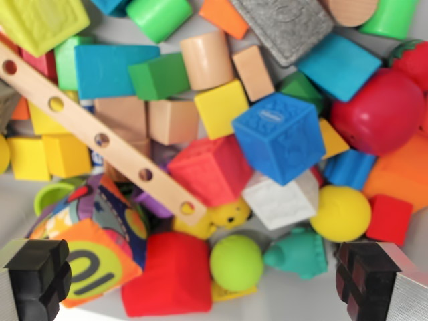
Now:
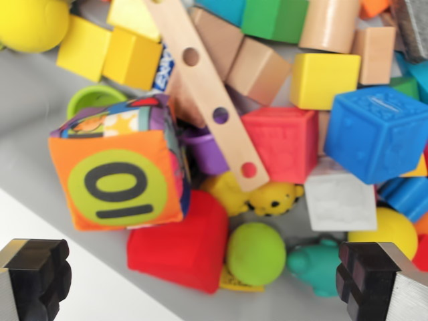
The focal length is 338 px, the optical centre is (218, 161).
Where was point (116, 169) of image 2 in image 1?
[70, 257]
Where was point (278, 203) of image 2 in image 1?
[233, 218]
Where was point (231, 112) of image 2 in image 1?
[152, 168]
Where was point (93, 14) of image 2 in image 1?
[26, 127]
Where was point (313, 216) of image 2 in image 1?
[264, 219]
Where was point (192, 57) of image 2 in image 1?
[103, 140]
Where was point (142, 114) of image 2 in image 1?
[71, 210]
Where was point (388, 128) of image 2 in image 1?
[271, 141]
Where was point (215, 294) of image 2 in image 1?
[212, 310]
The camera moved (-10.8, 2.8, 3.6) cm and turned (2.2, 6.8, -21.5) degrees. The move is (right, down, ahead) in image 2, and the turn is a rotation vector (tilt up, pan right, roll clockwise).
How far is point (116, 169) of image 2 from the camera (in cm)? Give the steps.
Same point in image 1: (70, 257)
Lens distortion: small
Corrected for the turn = (70, 257) rotated by (-2.2, -6.8, 21.5) degrees = (-12, 204)
Parallax in x = -12 − 116 = -128 px
Pixels from centre = -12 − 218 = -230 px
Depth = (focal length × move right − pixels from centre × move ahead) ÷ parallax = (338 × (-10.8) − (-230) × 3.6) ÷ (-128) = (-3650.4 − (-828)) ÷ (-128) = -2822.4 ÷ (-128) = 22.1 cm
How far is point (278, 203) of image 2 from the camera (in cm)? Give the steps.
Same point in image 1: (233, 218)
Lens distortion: small
Corrected for the turn = (233, 218) rotated by (-2.2, -6.8, 21.5) degrees = (169, 226)
Parallax in x = 169 − 278 = -109 px
Pixels from centre = 169 − 218 = -49 px
Depth = (focal length × move right − pixels from centre × move ahead) ÷ parallax = (338 × (-10.8) − (-49) × 3.6) ÷ (-109) = (-3650.4 − (-176.4)) ÷ (-109) = -3474 ÷ (-109) = 31.9 cm
